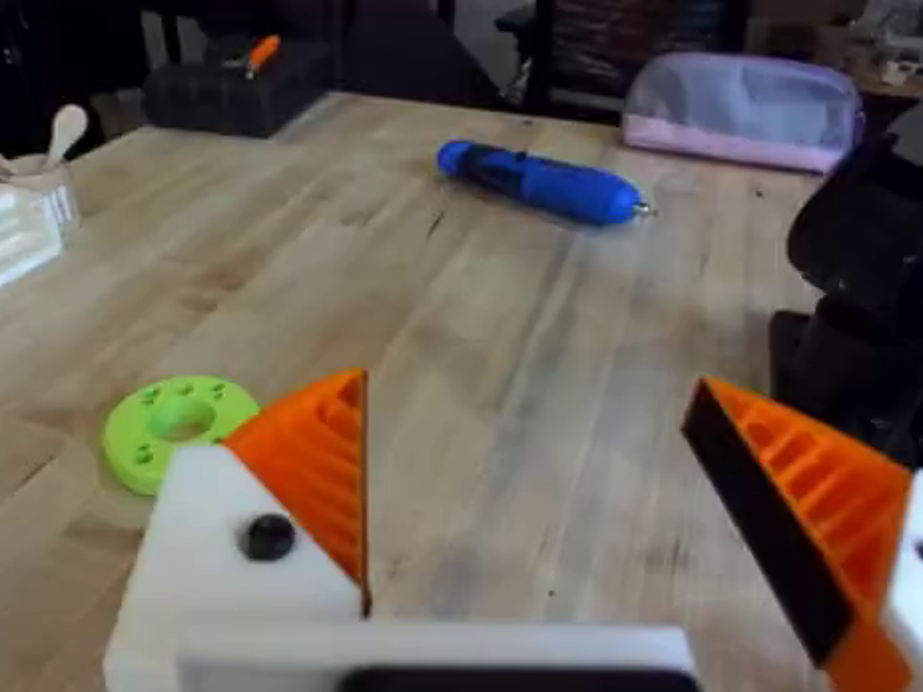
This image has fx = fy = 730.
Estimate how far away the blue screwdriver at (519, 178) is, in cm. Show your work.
Actual size ≈ 21.3 cm
Edges: (435, 158), (649, 211)
Apparent size = √((649 - 435)² + (211 - 158)²) = 220 px
Depth = focal length × actual size / apparent size = 730 × 21.3 / 220 = 70.7 cm
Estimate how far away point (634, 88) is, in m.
0.806
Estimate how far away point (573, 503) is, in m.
0.389
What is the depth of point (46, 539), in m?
0.369
